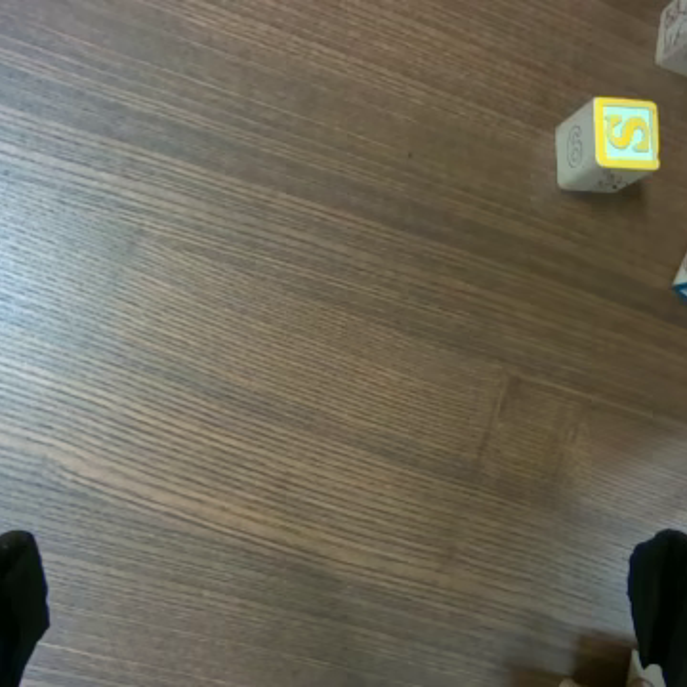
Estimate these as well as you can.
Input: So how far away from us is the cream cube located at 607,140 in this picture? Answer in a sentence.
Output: The estimated depth of the cream cube located at 607,140 from the camera is 25.3 cm.
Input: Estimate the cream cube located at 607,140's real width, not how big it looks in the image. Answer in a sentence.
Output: The cream cube located at 607,140 has a width of 4.1 cm.
